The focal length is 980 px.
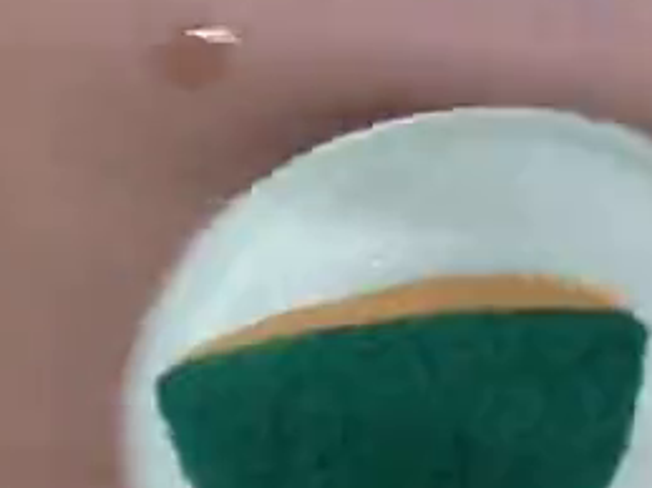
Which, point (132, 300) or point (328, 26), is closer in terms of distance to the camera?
point (328, 26)

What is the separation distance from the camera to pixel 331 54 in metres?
0.246

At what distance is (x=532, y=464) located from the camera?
12.3cm

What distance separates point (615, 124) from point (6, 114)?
15.2cm

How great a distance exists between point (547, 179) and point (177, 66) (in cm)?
9.5

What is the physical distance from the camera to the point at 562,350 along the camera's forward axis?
126 mm

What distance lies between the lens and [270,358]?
13.4 centimetres

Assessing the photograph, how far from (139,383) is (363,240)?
6.7 cm

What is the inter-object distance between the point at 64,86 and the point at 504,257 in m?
0.117

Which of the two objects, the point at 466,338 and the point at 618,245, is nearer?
the point at 466,338

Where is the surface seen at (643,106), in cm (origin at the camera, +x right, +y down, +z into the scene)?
(7.9, -3.4, 23.6)

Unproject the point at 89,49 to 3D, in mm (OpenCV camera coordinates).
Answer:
(-56, -47, 256)

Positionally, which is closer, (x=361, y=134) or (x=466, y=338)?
(x=466, y=338)

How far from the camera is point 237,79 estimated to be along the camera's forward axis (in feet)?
0.825

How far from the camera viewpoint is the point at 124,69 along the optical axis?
25.5 cm

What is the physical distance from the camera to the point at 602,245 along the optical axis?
0.243 m

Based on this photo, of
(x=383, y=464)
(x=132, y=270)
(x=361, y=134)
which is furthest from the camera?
(x=132, y=270)

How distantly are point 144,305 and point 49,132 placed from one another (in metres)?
0.049

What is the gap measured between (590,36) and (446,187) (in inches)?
2.00

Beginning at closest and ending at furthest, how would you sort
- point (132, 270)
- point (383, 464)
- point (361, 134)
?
point (383, 464), point (361, 134), point (132, 270)

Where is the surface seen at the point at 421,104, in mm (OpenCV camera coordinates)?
(24, -34, 245)

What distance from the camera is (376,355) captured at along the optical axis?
12.9 centimetres

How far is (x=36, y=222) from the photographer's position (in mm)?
268
